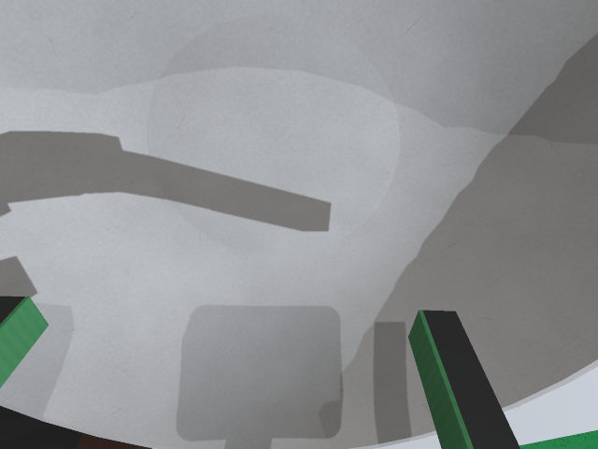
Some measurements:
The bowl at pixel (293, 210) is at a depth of 11.3 cm.
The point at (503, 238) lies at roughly 10.0 cm from the camera.
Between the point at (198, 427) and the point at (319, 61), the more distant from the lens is the point at (198, 427).
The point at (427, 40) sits 8.1 cm from the camera.
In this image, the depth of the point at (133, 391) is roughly 11.3 cm.
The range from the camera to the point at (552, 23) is 6.8 cm.
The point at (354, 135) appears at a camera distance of 9.8 cm.
